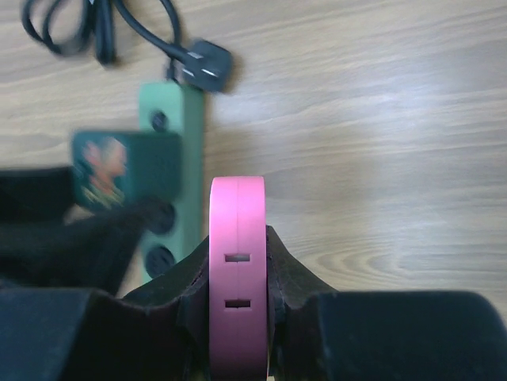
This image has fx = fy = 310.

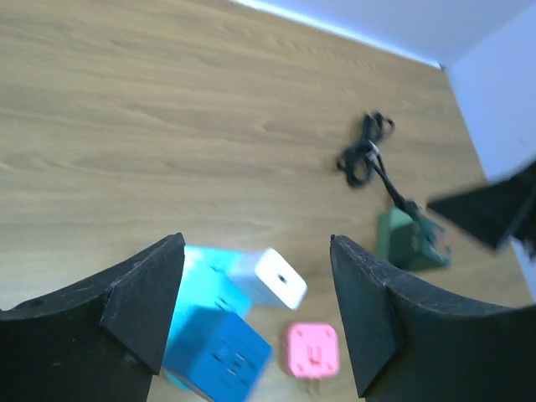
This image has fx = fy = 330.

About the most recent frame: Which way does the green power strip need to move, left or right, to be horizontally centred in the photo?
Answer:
left
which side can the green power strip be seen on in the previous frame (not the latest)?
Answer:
left
